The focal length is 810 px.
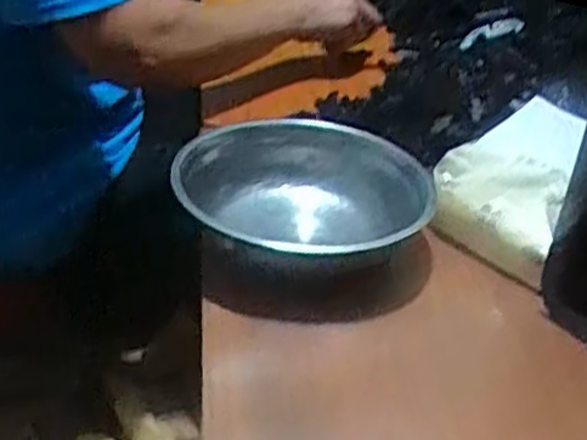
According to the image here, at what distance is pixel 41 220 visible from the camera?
99.8 centimetres

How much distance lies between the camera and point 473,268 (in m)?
0.656

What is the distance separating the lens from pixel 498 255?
25.88 inches

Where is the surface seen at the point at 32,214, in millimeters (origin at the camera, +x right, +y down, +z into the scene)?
(-319, -7, 977)

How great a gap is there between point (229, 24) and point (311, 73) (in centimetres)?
22.0

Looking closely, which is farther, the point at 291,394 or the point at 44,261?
the point at 44,261

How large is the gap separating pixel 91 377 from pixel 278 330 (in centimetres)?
101.9

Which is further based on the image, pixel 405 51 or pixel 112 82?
pixel 405 51

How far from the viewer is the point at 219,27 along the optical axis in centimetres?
93.1

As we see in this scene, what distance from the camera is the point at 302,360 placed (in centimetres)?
56.2

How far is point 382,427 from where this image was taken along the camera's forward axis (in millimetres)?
504

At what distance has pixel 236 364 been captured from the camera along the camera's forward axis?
55.8 centimetres

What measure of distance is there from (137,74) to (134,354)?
0.738 meters

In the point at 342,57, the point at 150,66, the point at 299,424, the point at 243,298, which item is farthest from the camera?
the point at 342,57

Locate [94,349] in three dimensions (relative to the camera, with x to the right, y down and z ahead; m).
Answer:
(-0.368, 0.239, 1.480)

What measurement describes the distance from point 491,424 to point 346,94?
560 millimetres

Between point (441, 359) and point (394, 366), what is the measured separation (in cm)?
4.2

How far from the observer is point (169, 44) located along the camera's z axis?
0.880 m

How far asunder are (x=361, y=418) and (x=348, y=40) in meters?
0.714

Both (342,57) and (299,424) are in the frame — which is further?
(342,57)

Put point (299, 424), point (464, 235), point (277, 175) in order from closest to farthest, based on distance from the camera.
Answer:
point (299, 424)
point (464, 235)
point (277, 175)

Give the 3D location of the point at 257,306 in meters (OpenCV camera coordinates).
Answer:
(-0.027, 0.065, 0.604)

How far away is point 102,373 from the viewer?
151.9 cm
